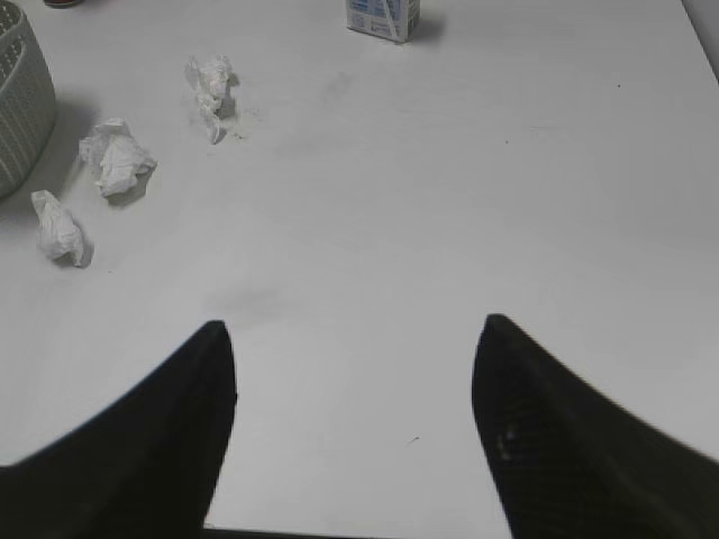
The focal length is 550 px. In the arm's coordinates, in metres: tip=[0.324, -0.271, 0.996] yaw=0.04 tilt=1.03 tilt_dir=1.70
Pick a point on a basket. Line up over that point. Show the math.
Basket: pixel (28, 107)
Going straight down, the gripper lands at: (409, 515)
Offset right in the image ≈ -0.273 m
Offset up in the image ≈ 0.292 m
Image right, in the arm's axes = (cos(yaw), sin(yaw)) = (cos(0.04), sin(0.04)) = (0.999, 0.040)
Image up, in the arm's axes = (-sin(yaw), cos(yaw)) = (-0.040, 0.999)
Move = offset right · image right + offset up · image up = -0.273 · (0.999, 0.040) + 0.292 · (-0.040, 0.999) = (-0.284, 0.281) m
Target = tip + move = (0.324, -0.271) + (-0.284, 0.281) = (0.040, 0.010) m
Length of the move = √((-0.284)² + 0.281²) = 0.400 m
Lined up before the move (within 0.02 m)? 0.400 ≥ 0.02, so no
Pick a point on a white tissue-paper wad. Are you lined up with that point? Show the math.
White tissue-paper wad: pixel (116, 157)
Going straight down, the gripper lands at: (409, 515)
Offset right in the image ≈ -0.206 m
Offset up in the image ≈ 0.253 m
Image right, in the arm's axes = (cos(yaw), sin(yaw)) = (cos(0.04), sin(0.04)) = (0.999, 0.040)
Image up, in the arm's axes = (-sin(yaw), cos(yaw)) = (-0.040, 0.999)
Move = offset right · image right + offset up · image up = -0.206 · (0.999, 0.040) + 0.253 · (-0.040, 0.999) = (-0.216, 0.245) m
Target = tip + move = (0.324, -0.271) + (-0.216, 0.245) = (0.108, -0.026) m
Length of the move = √((-0.216)² + 0.245²) = 0.327 m
Lined up (within 0.02 m)? 0.327 ≥ 0.02, so no
